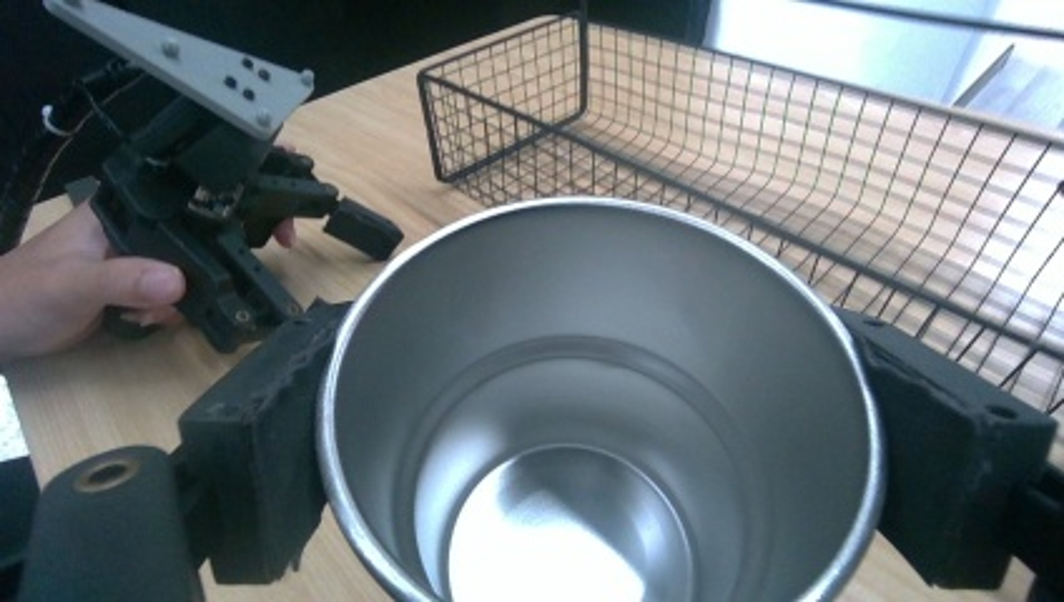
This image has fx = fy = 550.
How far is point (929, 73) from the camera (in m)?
1.520
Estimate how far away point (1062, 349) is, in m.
0.151
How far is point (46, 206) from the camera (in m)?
0.402
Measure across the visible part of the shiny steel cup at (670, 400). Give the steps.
Physical size ≈ 7.2 cm
Endpoints: (322, 400), (872, 400)
Size in the image = 872 - 322 = 550 px
